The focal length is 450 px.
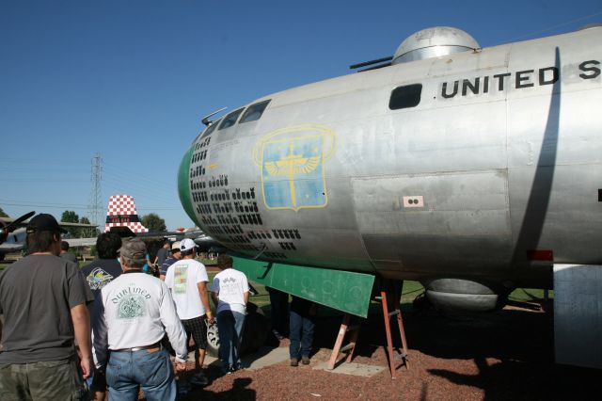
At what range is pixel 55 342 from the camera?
332cm

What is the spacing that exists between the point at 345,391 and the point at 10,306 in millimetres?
4205

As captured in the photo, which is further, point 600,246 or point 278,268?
point 278,268

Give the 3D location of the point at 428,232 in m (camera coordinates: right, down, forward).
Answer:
(1.55, 0.38, 5.43)

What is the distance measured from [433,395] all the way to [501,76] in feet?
13.1

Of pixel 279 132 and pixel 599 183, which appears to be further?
pixel 279 132

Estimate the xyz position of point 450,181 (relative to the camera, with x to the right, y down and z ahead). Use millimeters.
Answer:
(1696, -219, 5094)

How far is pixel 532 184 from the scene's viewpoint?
4723mm

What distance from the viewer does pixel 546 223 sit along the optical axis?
4816 millimetres

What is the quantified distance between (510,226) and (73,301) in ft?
14.3

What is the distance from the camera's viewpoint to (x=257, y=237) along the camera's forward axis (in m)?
7.21

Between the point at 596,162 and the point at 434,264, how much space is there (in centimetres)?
215

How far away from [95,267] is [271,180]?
8.63ft

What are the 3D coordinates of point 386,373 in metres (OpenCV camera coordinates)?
(1.28, 2.59, 6.71)

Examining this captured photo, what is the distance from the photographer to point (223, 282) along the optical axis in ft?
23.0

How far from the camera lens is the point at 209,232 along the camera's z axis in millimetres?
8164

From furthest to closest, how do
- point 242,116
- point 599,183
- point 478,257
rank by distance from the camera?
point 242,116 → point 478,257 → point 599,183

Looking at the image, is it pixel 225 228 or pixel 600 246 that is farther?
pixel 225 228

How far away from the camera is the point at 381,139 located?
5566mm

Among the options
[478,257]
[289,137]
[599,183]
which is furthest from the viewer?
[289,137]

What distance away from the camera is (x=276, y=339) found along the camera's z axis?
8695 millimetres

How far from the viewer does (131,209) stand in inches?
1507

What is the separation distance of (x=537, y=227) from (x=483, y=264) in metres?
0.82
